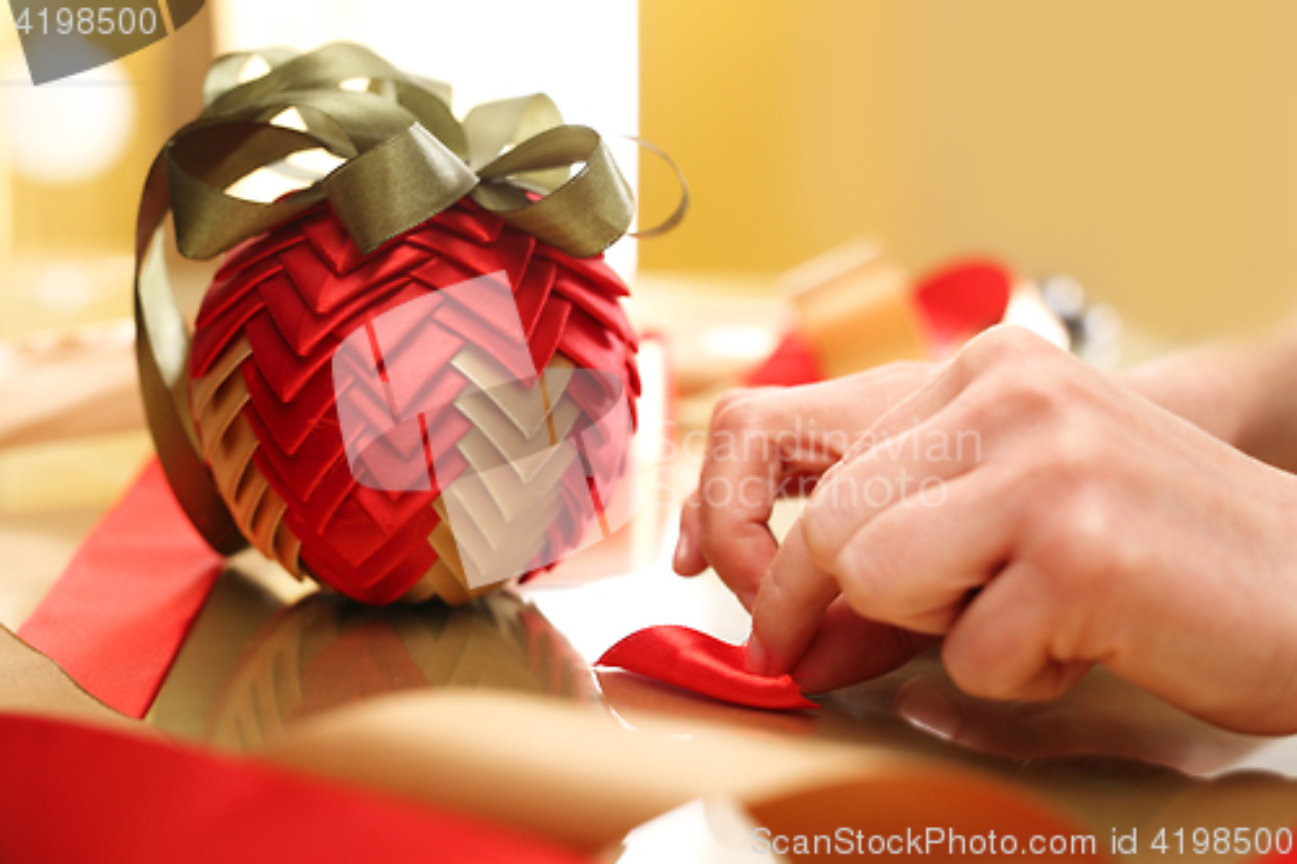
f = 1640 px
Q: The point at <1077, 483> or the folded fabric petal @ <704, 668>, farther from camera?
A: the folded fabric petal @ <704, 668>
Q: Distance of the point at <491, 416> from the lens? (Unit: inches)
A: 12.7in
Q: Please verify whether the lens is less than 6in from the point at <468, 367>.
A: no
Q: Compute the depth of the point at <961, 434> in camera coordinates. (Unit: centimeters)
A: 27.5cm
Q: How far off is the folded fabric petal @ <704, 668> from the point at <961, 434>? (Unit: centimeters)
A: 7.0cm
